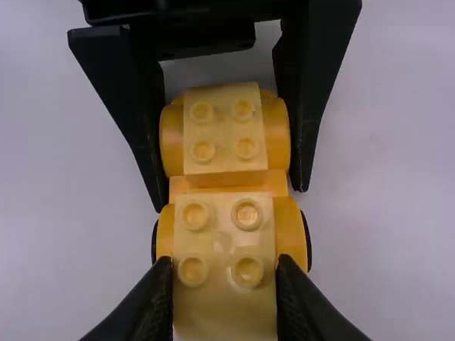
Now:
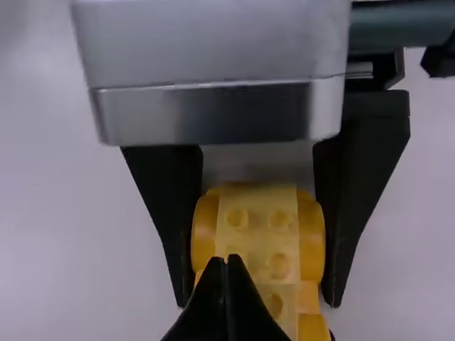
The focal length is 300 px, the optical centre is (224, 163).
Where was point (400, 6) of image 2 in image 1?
moved
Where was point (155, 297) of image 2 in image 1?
[130, 220]
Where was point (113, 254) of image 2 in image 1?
[85, 187]
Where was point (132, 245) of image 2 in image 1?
[103, 176]
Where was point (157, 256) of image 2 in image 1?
[128, 183]
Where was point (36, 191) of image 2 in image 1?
out of view
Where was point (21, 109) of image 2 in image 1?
out of view
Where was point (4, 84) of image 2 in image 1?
out of view
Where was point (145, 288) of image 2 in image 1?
[120, 213]
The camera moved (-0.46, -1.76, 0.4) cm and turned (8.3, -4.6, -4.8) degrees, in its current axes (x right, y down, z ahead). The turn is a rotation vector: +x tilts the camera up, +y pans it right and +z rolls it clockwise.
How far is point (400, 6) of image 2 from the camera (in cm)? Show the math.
In image 1: it moved, so can't triangulate
Depth by eye ≈ 7.5 cm
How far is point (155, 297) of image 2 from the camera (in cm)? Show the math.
In image 1: (130, 220)
Lens distortion: small
Corrected for the turn = (130, 220) rotated by (-8.3, 4.6, 4.8) degrees = (147, 257)
Disparity in y = 257 - 297 = -40 px
Pixels from centre = 257 - 163 = 94 px
Depth = (focal length · move down - pixels from centre · move ahead) / disparity = (300 · (-1.76) - 94 · 0.4) / (-40) = (-528 - 37.6) / (-40) = -565.6 / (-40) = 14.1 cm
